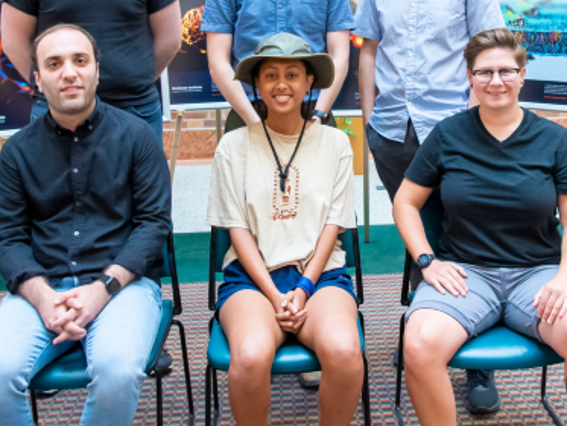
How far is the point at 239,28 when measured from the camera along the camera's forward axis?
253 centimetres

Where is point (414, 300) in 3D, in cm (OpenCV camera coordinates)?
(38, 25, 207)

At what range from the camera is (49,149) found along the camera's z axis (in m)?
2.01

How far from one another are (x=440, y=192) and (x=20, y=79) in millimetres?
2065

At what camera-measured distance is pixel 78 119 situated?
2.01 m

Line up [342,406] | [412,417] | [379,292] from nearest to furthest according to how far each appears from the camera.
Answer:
[342,406], [412,417], [379,292]

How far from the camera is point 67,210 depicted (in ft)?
6.66

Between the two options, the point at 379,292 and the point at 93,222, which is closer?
the point at 93,222

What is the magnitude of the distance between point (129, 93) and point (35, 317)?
894 mm

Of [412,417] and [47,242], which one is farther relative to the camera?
[412,417]

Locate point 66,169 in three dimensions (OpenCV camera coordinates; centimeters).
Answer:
(-62, -13, 200)

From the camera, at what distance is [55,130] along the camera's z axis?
2029 mm

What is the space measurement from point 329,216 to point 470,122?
0.51 m

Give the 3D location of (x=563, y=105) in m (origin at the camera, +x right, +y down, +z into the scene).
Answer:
(1.33, -0.51, 3.32)

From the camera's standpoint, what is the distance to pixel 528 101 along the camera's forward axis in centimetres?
337

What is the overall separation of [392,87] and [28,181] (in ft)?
4.08

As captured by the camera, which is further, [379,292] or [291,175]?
[379,292]

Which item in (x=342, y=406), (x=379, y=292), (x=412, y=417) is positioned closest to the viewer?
(x=342, y=406)

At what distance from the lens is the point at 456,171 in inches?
81.3

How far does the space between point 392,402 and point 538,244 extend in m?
0.79

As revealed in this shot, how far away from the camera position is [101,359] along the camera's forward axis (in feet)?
5.92

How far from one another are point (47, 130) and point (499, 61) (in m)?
1.30

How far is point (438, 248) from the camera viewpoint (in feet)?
7.36
